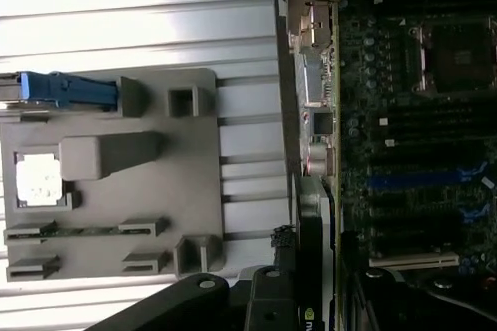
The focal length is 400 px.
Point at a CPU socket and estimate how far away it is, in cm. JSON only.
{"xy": [460, 54], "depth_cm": 38.5}
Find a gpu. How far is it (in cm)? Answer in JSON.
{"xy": [312, 225], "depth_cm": 13.5}
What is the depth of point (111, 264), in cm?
39.9
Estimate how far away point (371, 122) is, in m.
0.385
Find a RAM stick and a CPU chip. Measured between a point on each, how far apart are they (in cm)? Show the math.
RAM stick: at (76, 230), depth ≈ 38.7 cm
CPU chip: at (40, 180), depth ≈ 38.0 cm
Difference in the image plane ≈ 5.9 cm
Depth difference = 38.7 − 38.0 = 0.7 cm
Straight-line distance = √(difference in the image plane² + depth difference²) = √(5.9² + 0.7²) = 5.9 cm
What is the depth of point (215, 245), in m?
0.398
